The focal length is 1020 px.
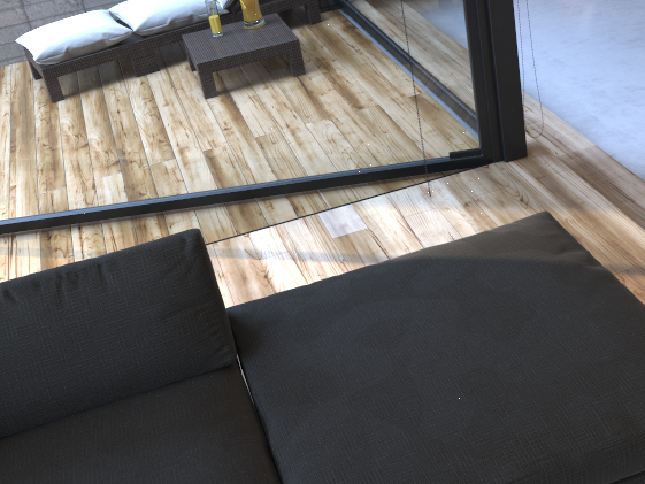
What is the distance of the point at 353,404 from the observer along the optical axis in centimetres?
238

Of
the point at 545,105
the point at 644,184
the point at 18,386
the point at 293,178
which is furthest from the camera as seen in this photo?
the point at 545,105

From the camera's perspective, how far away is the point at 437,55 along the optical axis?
12.9 feet

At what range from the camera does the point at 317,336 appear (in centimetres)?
264

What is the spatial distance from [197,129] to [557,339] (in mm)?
2117

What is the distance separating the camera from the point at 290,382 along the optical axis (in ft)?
8.24

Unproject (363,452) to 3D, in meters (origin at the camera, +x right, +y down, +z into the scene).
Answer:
(0.09, 0.46, 2.24)

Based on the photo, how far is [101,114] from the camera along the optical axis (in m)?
4.10

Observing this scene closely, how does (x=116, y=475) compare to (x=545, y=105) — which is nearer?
(x=116, y=475)

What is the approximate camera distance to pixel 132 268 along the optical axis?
252cm

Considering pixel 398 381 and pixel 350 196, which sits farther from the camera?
pixel 350 196

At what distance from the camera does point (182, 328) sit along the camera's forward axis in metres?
2.55

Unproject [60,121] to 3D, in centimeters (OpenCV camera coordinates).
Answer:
(-103, -48, 412)

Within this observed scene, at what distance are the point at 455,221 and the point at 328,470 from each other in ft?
5.60

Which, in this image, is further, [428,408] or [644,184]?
[644,184]

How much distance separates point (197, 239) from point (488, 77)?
1.79 m

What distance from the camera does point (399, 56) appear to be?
155 inches

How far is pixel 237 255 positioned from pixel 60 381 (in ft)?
4.55

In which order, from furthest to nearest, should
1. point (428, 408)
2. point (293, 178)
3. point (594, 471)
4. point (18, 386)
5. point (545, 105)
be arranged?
point (545, 105)
point (293, 178)
point (18, 386)
point (428, 408)
point (594, 471)

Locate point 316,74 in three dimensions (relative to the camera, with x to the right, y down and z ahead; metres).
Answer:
(-0.02, -0.66, 3.98)

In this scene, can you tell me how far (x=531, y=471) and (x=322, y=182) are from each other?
2.24 metres

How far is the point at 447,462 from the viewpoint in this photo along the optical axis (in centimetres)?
216

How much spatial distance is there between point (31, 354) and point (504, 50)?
2188 millimetres
